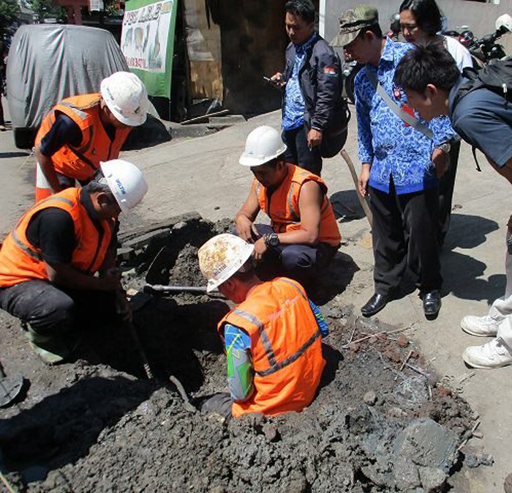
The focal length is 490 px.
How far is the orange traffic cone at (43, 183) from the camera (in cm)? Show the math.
Opposite edges: (36, 163), (36, 202)
Real span ≈ 32.8 cm
Apparent span = 202 - 163 = 39 px
Distance = focal length × real span / apparent span = 490 × 32.8 / 39 = 412.1 cm
